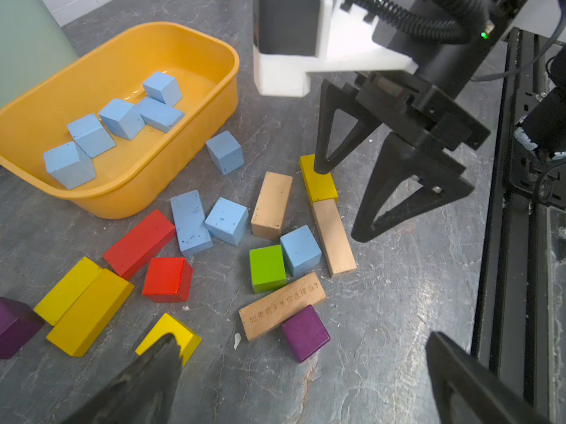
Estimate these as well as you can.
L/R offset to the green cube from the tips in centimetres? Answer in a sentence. Laterally, the green cube lies away from the gripper tips by 3.1 cm left.
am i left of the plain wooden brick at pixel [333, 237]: yes
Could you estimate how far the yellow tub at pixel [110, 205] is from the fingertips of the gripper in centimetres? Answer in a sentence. Right now, the yellow tub is 23.4 cm from the gripper tips.
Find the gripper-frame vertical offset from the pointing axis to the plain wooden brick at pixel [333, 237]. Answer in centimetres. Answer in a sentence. The TCP, moving up or down in gripper coordinates to center on the plain wooden brick at pixel [333, 237], needs to go 7.4 cm down.
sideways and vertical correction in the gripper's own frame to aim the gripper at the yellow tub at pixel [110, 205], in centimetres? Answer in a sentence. To center the yellow tub at pixel [110, 205] on the tool axis, the gripper moves 17.7 cm left and 3.5 cm down.
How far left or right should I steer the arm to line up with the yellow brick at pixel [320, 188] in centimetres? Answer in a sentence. In the left-right direction, the yellow brick at pixel [320, 188] is displaced from the claw by 2.0 cm right.
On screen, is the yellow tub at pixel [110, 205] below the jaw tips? No.
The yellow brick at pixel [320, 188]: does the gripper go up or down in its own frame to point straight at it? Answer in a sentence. To aim directly at the yellow brick at pixel [320, 188], the end effector must shift, in its own frame, down.
